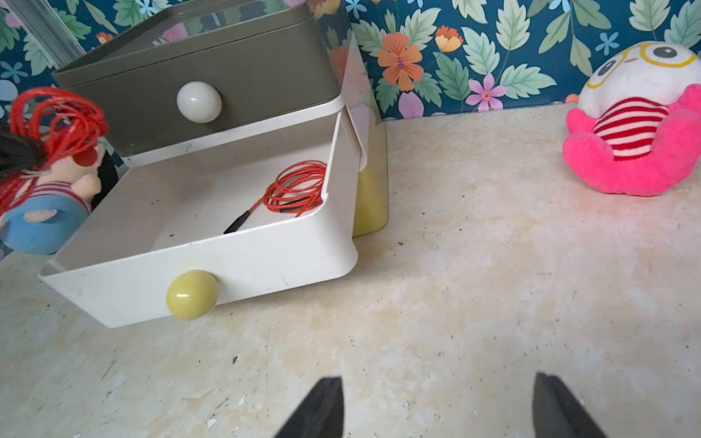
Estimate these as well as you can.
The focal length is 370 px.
Operator: From this vantage point, how far off is the spot at 328,412? I need it in mm.
Robot: 89
Operator: From this vantage point, how far off is the spot at 683,412? I need it in mm.
Robot: 193
Operator: From this vantage point, how far off is the spot at 328,368? I need it in mm.
Robot: 311
Operator: From this vantage point, how far off is the spot at 214,284? I need it in mm.
Robot: 269
Operator: From this vantage point, how far off is the spot at 285,70? I need it in mm.
Robot: 290
Operator: From this vantage point, how far off is the spot at 696,311? I need it in mm.
Robot: 222
Operator: I need the actual distance from the spot at 285,70 to the spot at 328,412, not the on-screen one. I need it in mm.
Robot: 253
